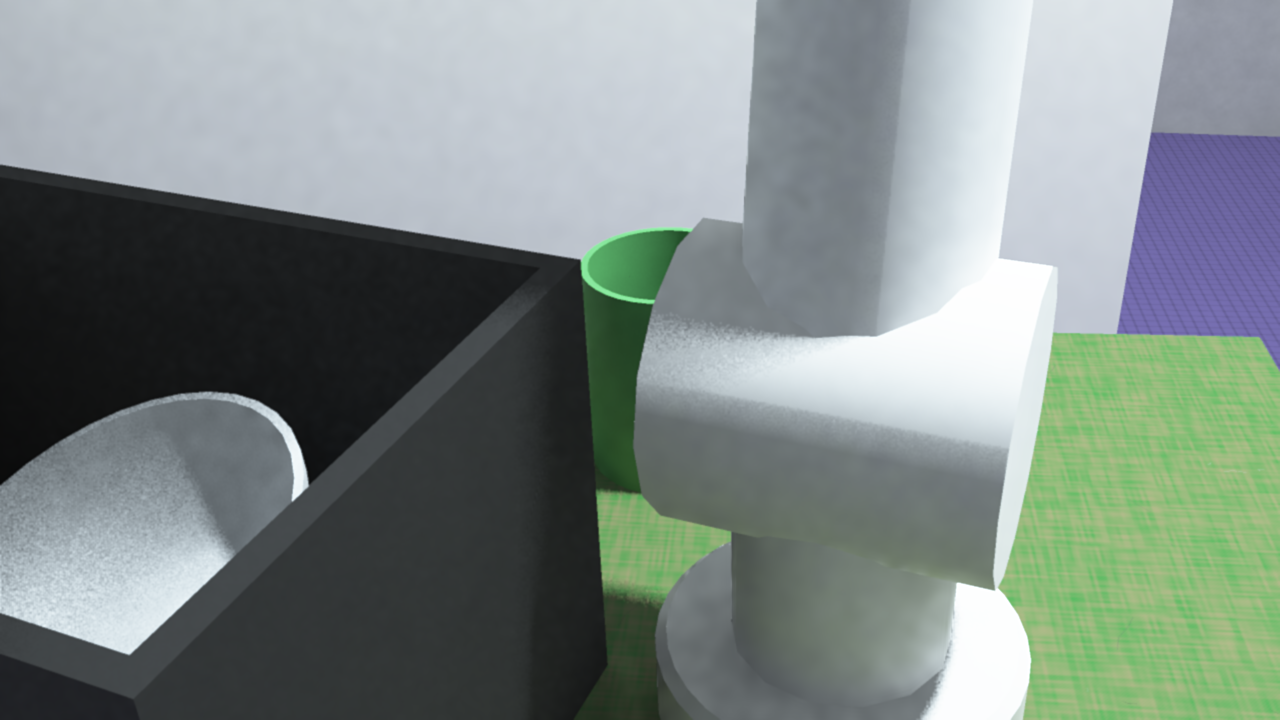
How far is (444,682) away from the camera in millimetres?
377

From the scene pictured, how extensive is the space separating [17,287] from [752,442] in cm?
31.1

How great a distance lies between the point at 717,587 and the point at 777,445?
0.123 meters

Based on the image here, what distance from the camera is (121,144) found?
104.5 centimetres

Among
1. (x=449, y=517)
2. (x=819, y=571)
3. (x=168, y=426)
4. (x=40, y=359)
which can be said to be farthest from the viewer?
(x=40, y=359)

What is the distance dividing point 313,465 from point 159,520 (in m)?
0.066

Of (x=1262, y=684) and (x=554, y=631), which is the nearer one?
(x=554, y=631)

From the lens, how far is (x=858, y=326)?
14.39 inches

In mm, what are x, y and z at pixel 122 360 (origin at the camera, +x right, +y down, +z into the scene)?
(-199, 0, 512)

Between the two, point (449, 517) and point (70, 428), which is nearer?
point (449, 517)

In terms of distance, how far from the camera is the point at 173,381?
50.5 centimetres

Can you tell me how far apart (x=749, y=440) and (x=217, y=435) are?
0.596ft

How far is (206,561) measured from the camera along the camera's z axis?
0.431 metres

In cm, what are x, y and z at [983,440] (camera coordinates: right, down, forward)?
(9.1, 2.1, 35.1)

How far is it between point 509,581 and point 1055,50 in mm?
680

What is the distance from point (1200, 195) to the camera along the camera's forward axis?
2.849m

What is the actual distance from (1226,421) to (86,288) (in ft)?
1.646

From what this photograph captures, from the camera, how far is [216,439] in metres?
0.439

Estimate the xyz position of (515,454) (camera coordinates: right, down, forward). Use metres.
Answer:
(-0.037, 0.028, 0.393)

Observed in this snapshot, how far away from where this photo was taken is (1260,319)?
238.6 cm

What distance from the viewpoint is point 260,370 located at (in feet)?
1.583

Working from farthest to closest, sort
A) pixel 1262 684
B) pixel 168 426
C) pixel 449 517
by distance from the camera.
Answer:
pixel 1262 684
pixel 168 426
pixel 449 517
